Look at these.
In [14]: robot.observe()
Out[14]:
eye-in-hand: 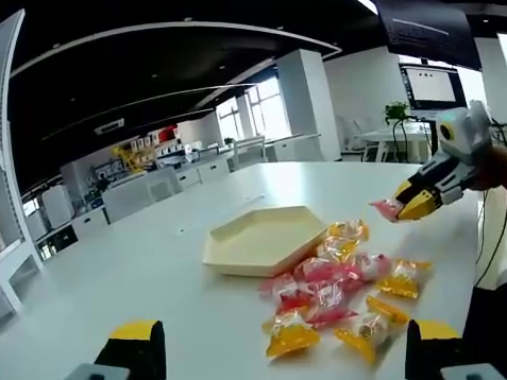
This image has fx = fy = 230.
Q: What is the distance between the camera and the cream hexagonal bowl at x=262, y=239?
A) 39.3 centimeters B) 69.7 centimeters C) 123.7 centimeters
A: A) 39.3 centimeters
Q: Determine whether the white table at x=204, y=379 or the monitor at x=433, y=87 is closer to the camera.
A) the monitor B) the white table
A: B) the white table
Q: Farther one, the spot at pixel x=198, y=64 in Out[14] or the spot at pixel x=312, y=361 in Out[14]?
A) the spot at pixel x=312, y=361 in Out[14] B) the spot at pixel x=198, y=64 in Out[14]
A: B) the spot at pixel x=198, y=64 in Out[14]
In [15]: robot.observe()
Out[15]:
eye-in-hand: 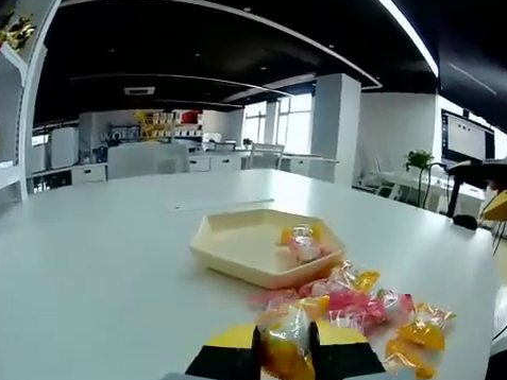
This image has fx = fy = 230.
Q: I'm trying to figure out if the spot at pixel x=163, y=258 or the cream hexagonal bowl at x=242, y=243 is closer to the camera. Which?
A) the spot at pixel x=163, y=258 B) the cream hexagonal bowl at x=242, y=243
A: A) the spot at pixel x=163, y=258
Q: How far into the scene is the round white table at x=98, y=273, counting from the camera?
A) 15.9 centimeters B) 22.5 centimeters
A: B) 22.5 centimeters
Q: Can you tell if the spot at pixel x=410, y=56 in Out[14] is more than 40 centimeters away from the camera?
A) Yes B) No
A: A) Yes
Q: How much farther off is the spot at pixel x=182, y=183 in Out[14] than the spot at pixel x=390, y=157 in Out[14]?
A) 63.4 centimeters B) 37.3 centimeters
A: B) 37.3 centimeters
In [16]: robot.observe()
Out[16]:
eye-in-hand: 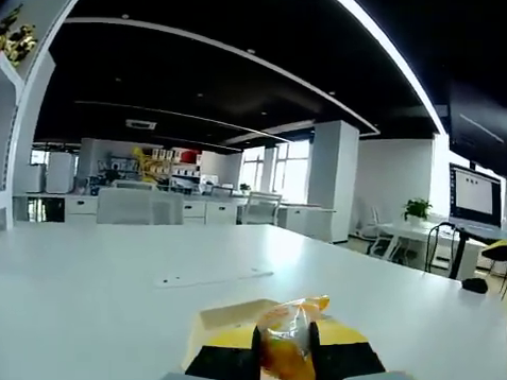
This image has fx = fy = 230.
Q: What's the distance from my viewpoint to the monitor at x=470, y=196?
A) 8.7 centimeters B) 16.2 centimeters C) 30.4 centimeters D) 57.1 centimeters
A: D) 57.1 centimeters
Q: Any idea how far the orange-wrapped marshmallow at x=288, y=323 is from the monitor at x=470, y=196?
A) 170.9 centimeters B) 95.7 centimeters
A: B) 95.7 centimeters
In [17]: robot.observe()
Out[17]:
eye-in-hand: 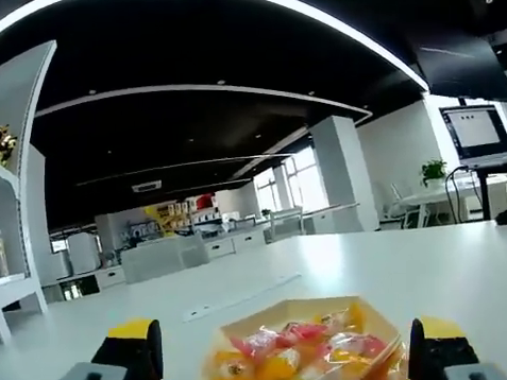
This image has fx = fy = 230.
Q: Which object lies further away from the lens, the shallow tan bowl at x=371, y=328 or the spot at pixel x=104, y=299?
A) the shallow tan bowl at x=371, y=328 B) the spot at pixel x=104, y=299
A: B) the spot at pixel x=104, y=299
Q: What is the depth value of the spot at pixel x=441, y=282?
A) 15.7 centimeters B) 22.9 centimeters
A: B) 22.9 centimeters
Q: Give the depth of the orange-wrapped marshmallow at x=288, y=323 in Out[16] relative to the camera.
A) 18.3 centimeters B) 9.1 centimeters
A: B) 9.1 centimeters
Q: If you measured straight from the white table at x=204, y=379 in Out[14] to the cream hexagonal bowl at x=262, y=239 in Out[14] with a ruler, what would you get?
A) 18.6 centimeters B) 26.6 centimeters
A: B) 26.6 centimeters
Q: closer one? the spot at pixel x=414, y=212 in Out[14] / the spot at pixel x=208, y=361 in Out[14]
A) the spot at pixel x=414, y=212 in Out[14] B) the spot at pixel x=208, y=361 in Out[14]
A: B) the spot at pixel x=208, y=361 in Out[14]
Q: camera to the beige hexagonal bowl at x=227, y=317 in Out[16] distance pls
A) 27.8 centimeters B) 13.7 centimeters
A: A) 27.8 centimeters
